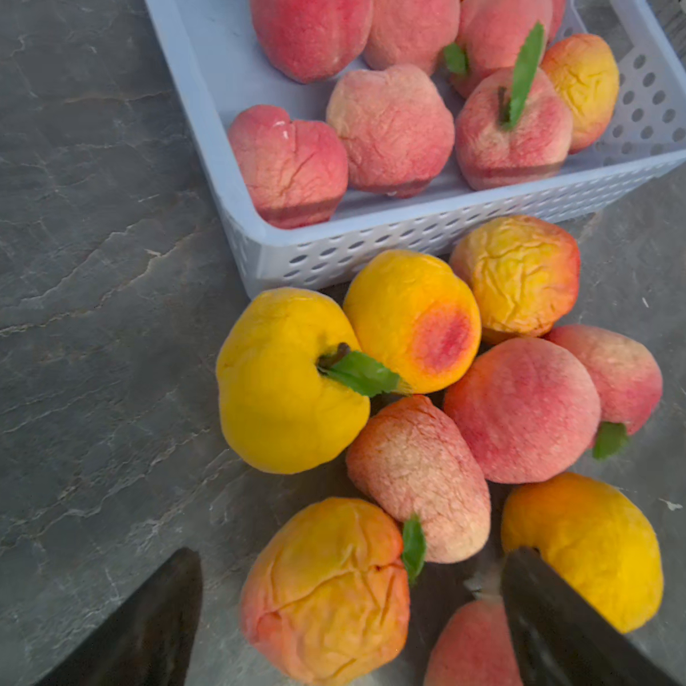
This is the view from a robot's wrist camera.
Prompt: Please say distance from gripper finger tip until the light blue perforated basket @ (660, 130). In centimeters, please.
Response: 35.2

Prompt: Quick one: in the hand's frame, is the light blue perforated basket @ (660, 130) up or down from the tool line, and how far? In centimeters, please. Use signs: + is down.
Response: -9.3

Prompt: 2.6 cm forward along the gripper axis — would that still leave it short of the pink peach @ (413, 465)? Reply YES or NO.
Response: YES

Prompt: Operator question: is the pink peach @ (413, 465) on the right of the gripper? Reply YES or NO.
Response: YES

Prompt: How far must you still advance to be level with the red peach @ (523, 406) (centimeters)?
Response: 8.1

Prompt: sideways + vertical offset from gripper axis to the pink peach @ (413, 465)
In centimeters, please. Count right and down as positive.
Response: [2.6, 2.6]

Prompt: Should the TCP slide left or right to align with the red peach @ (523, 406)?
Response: right

